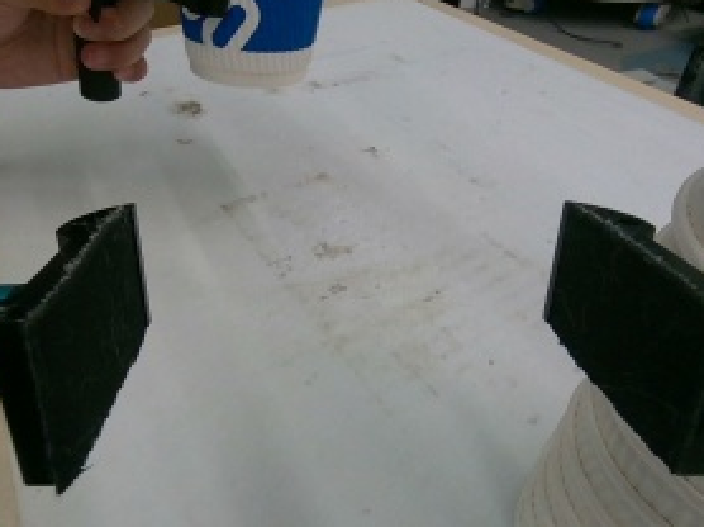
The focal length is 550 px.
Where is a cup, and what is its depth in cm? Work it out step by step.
Position in the image: (249, 44)
Opposite edges: (183, 24), (317, 24)
Size in the image = 317 - 183 = 134 px
Actual size ≈ 5.8 cm
Depth = focal length · actual size / size in the image = 550 · 5.8 / 134 = 23.8 cm
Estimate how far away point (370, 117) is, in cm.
43.2
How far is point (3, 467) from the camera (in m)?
0.212
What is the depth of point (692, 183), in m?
0.104
